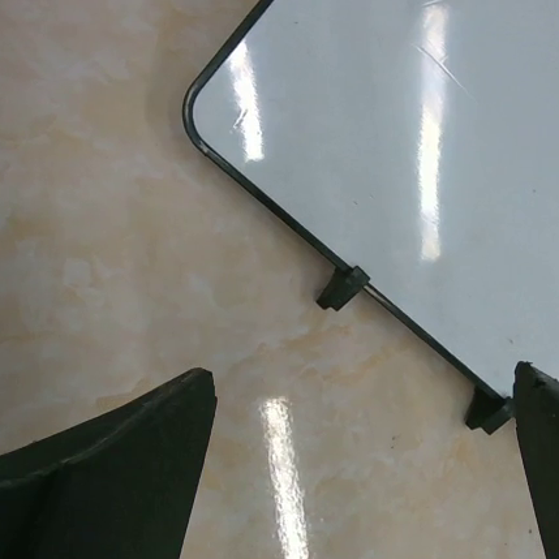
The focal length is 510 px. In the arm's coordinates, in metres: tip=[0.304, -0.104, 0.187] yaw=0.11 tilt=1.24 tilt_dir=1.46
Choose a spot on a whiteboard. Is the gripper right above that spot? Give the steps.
Whiteboard: pixel (540, 172)
Where the gripper would land: (203, 423)
Error right in the image ≈ 0.177 m
Error up in the image ≈ 0.165 m
Image right, in the arm's axes = (cos(yaw), sin(yaw)) = (cos(0.11), sin(0.11)) = (0.994, 0.110)
Image up, in the arm's axes = (-sin(yaw), cos(yaw)) = (-0.110, 0.994)
Move = error right * image right + error up * image up = 0.177 * (0.994, 0.110) + 0.165 * (-0.110, 0.994) = (0.158, 0.183) m
Goal = tip + move = (0.304, -0.104) + (0.158, 0.183) = (0.462, 0.079) m
Distance to move = sqrt(0.158^2 + 0.183^2) = 0.242 m
Lined up (within 0.02 m)? 0.242 >= 0.02, so no
